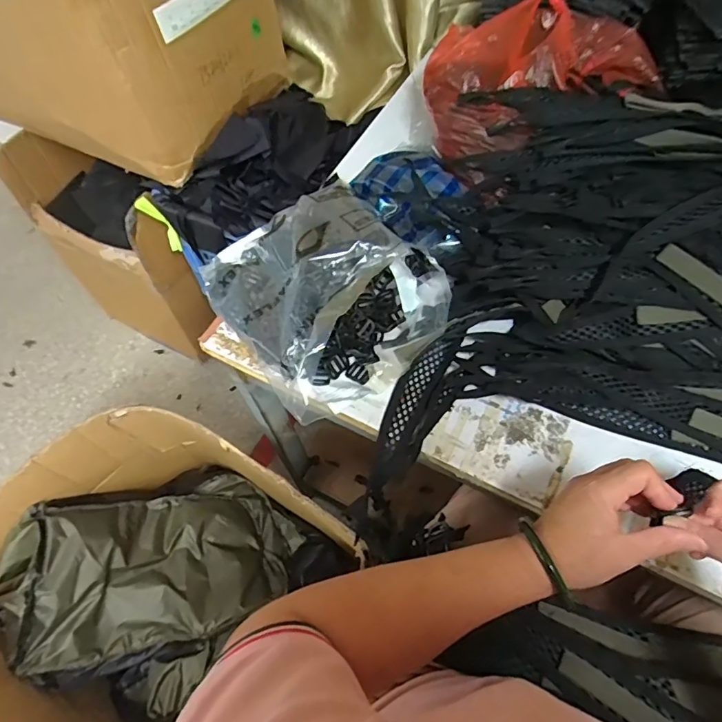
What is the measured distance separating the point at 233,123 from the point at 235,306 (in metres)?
0.45

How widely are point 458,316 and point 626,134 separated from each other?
0.27 metres

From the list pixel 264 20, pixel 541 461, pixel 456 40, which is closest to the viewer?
pixel 541 461

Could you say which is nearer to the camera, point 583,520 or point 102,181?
point 583,520

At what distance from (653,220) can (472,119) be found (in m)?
0.27

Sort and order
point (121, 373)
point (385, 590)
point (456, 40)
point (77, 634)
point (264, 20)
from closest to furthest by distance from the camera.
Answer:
point (385, 590), point (456, 40), point (77, 634), point (264, 20), point (121, 373)

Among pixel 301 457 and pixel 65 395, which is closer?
pixel 301 457

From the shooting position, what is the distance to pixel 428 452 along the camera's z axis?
0.54 m

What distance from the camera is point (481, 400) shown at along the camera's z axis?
568mm

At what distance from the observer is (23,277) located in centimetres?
157.1

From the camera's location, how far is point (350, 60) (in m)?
1.04

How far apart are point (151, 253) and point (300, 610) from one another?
2.980 ft

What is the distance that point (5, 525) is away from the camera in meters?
0.79

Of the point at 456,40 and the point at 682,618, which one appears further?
the point at 456,40

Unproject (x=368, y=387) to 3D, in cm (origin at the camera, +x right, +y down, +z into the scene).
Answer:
(0.9, 3.1, 56.7)

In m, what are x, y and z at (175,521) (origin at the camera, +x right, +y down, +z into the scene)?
(-0.375, 0.324, 0.974)

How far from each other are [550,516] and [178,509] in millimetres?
828

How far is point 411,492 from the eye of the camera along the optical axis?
104.9 cm

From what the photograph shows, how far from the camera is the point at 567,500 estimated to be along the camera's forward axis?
372 millimetres

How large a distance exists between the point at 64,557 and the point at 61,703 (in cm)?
23.7

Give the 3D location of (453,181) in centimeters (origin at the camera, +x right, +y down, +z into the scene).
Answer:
(12.6, -24.4, 65.4)

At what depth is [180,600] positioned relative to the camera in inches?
35.08

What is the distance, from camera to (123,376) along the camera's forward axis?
142.2cm
